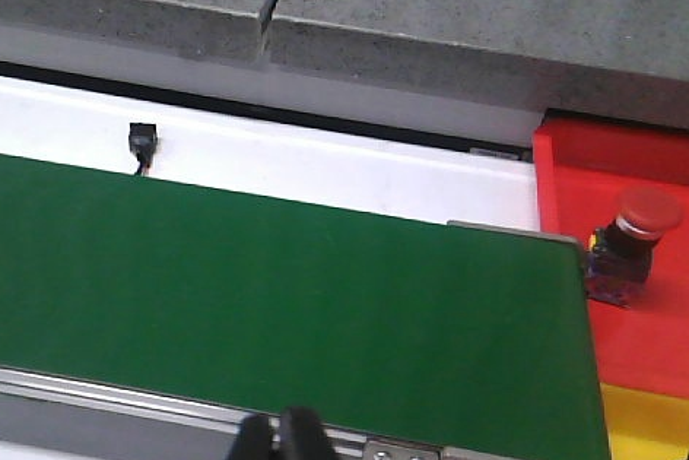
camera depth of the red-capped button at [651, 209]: 42.9 cm
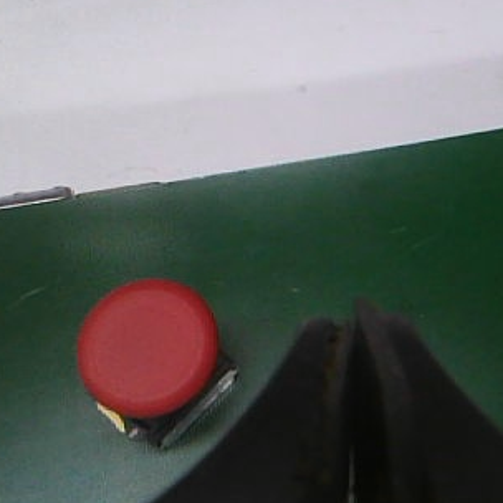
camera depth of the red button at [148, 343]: 23.9 cm
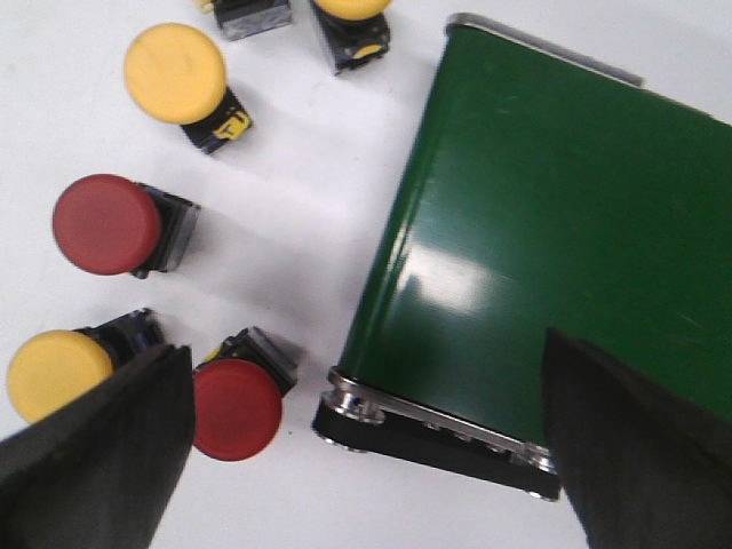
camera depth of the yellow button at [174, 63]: 21.4 cm
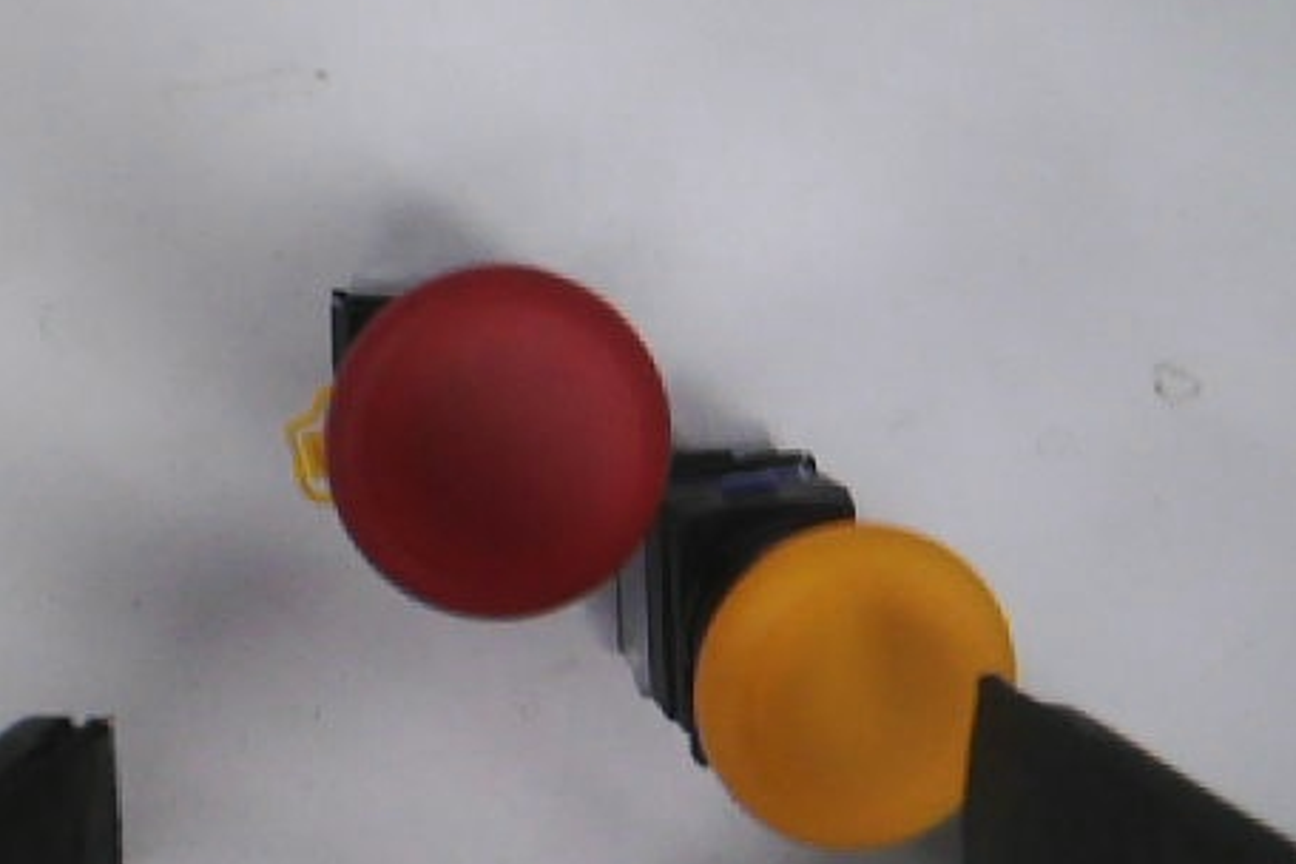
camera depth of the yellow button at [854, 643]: 16.1 cm
